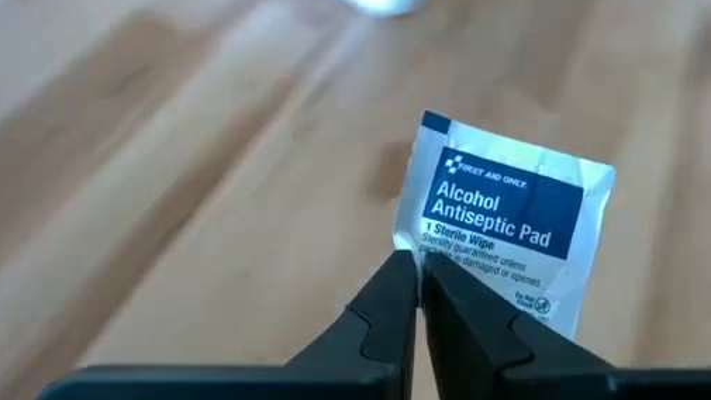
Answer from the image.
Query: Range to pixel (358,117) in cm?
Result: 24.1
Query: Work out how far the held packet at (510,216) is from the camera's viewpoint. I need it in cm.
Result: 11.1
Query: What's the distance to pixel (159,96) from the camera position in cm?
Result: 21.8
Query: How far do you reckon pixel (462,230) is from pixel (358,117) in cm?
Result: 14.1
